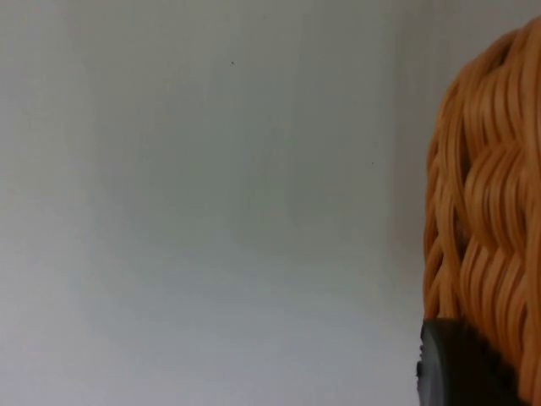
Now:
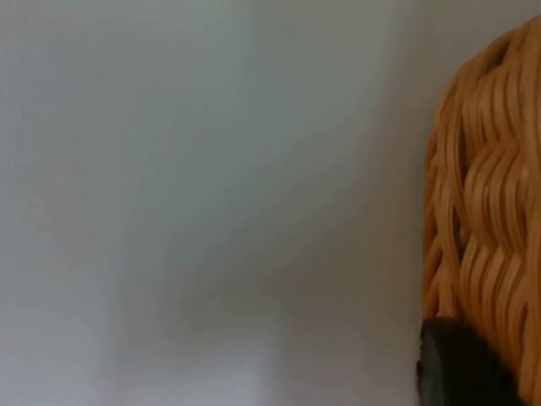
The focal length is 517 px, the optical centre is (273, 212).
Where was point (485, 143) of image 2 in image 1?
moved
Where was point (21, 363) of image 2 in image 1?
out of view
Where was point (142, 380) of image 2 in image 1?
out of view
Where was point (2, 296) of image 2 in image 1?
out of view
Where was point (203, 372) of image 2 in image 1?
out of view
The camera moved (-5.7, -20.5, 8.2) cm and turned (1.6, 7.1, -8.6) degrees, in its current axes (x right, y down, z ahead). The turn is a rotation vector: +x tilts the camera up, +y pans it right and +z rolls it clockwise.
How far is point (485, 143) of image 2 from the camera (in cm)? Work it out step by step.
Match in image 1: it moved, so can't triangulate
Estimated depth ≈ 11.4 cm
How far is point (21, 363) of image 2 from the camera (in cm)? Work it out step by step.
Match in image 1: out of view, so can't triangulate
Estimated depth ≈ 12.0 cm
